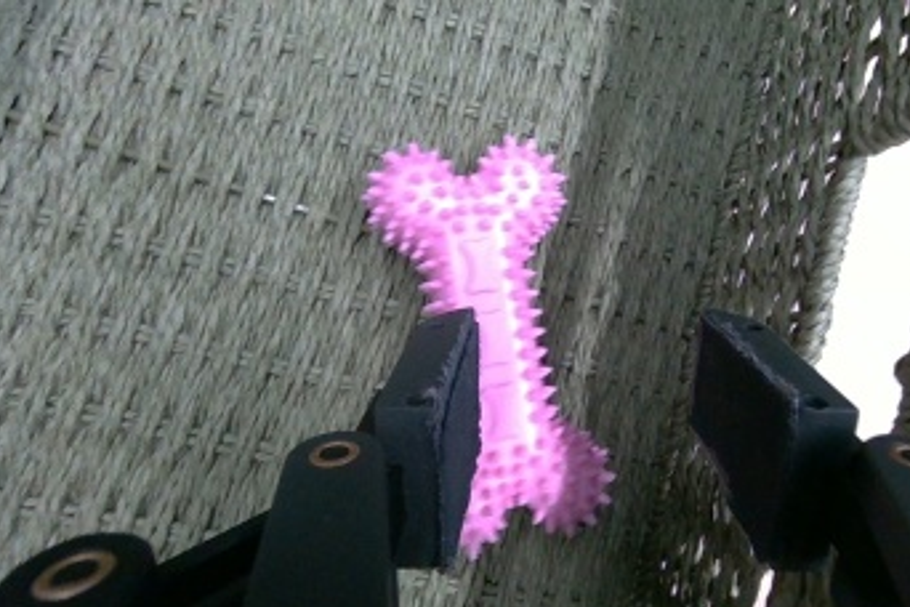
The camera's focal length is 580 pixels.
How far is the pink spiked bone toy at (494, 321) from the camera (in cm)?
16.4
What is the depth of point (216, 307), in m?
0.176
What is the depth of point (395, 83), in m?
0.189
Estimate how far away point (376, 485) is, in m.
0.063
